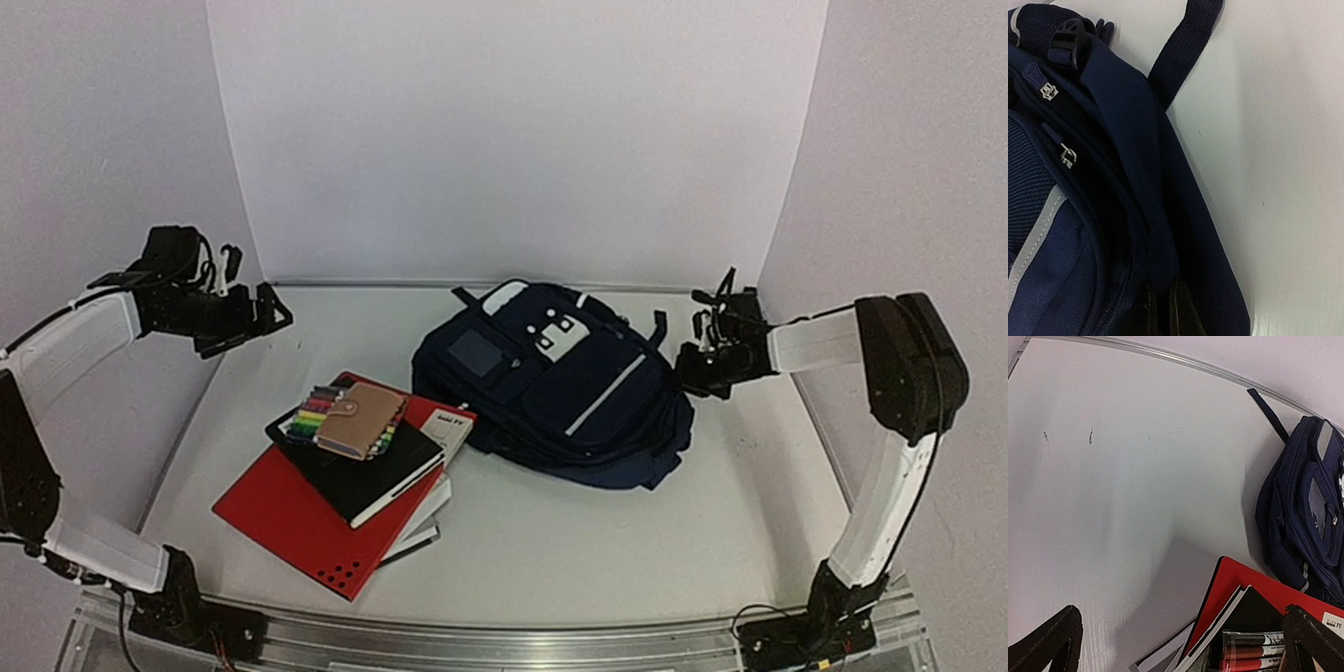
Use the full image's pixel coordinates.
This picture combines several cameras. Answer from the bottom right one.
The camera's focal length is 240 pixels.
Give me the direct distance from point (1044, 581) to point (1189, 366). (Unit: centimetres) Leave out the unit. 43.2
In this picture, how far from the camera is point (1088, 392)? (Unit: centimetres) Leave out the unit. 31.4
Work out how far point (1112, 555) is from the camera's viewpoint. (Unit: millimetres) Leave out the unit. 276
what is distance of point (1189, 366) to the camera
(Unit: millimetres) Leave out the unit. 409
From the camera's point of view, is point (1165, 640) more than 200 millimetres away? yep
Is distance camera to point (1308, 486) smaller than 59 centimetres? yep
